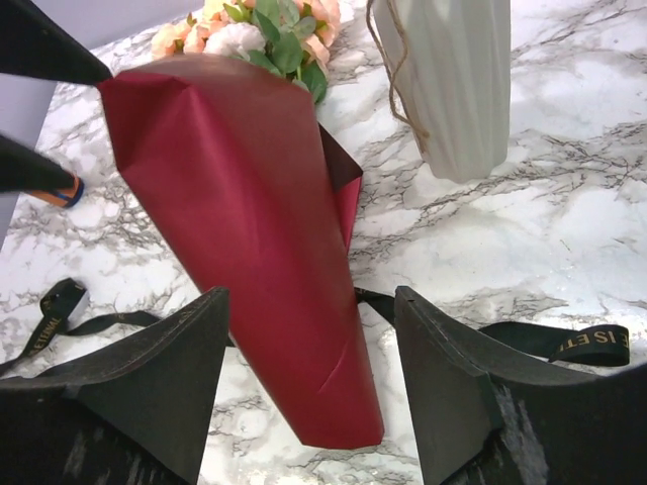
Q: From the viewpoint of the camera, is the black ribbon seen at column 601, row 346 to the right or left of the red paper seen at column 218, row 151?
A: right
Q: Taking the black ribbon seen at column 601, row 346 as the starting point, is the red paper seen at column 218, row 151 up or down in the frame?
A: up
